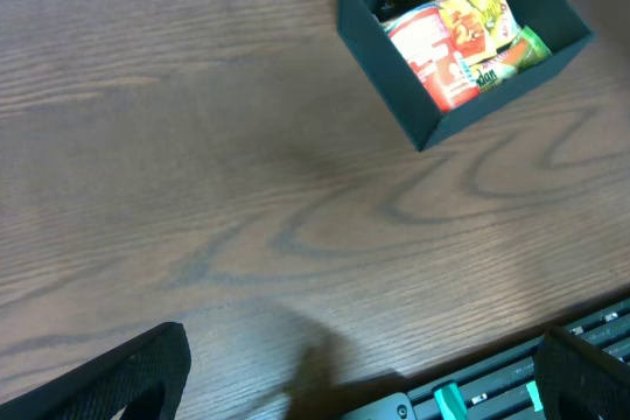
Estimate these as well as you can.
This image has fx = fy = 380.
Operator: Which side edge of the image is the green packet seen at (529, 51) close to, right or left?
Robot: Right.
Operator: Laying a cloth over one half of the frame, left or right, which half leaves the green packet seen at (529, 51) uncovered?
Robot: Left.
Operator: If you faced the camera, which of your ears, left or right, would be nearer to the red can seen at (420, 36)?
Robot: Left.
